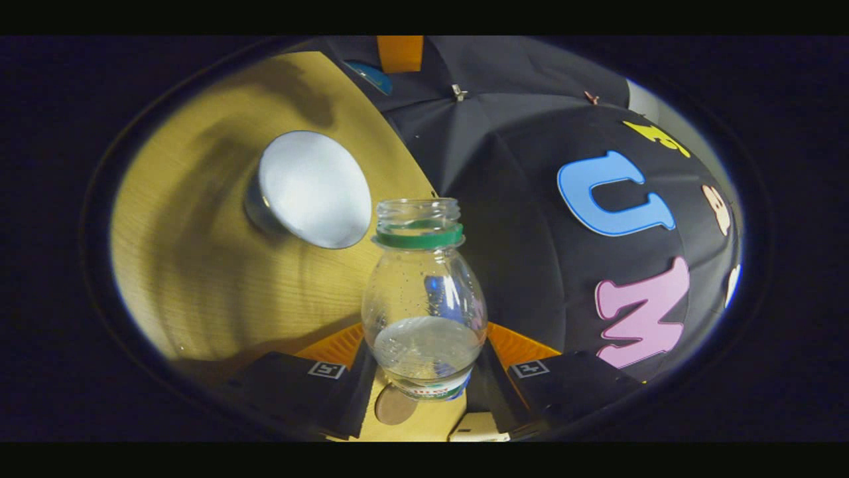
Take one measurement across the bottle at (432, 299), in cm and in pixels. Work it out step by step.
Actual size ≈ 6.1 cm
Endpoints: (363, 301), (484, 298)
Size in the image = √((484 - 363)² + (301 - 298)²) = 121 px
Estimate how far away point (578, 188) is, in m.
0.384
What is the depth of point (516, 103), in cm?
41.1
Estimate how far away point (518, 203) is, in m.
0.484
